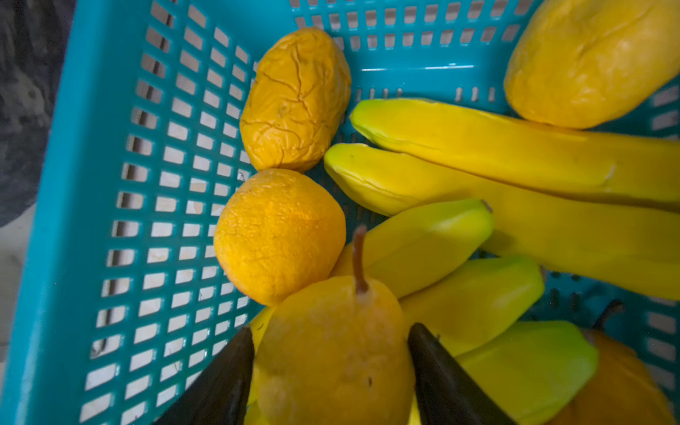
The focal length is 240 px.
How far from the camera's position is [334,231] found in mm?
115

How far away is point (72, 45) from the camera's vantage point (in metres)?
0.085

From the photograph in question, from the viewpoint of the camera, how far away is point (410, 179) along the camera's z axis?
0.120 m

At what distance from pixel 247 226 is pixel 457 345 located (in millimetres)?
98

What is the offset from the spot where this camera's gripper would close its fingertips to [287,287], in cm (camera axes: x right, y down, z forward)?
(-1.7, -1.6, 0.9)

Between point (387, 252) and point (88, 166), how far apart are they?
118 millimetres

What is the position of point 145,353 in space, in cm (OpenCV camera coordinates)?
(-8.1, 6.3, 10.5)

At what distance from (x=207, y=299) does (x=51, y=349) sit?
0.057m

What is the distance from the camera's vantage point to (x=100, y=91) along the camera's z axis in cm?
8.5

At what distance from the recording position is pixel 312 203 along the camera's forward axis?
4.32 inches

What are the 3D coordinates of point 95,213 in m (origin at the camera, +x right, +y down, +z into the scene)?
(-0.085, 0.004, 0.087)

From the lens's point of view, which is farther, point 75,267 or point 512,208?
point 512,208

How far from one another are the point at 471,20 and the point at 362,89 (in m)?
0.067

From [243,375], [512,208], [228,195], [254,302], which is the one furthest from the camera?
[254,302]

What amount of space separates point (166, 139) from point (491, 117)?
15.2cm

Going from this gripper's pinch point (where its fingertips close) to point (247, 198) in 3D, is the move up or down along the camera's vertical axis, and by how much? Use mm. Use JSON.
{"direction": "up", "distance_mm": 52}

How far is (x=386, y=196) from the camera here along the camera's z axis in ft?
0.402

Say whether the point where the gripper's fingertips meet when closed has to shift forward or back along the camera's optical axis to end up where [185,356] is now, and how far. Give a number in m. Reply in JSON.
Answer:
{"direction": "forward", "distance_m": 0.027}

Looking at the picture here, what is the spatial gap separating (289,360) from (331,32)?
0.525 ft

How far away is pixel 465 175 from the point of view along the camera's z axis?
0.117m

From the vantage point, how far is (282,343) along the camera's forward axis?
7.3cm

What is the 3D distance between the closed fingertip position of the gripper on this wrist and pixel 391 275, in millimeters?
36

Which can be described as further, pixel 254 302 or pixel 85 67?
pixel 254 302

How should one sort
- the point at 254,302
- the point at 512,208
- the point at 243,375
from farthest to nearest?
the point at 254,302
the point at 512,208
the point at 243,375

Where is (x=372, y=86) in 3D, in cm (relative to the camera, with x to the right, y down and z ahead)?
(2.8, -7.3, 16.1)

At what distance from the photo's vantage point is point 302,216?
0.346ft

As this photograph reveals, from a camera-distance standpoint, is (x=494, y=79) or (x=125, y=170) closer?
(x=125, y=170)
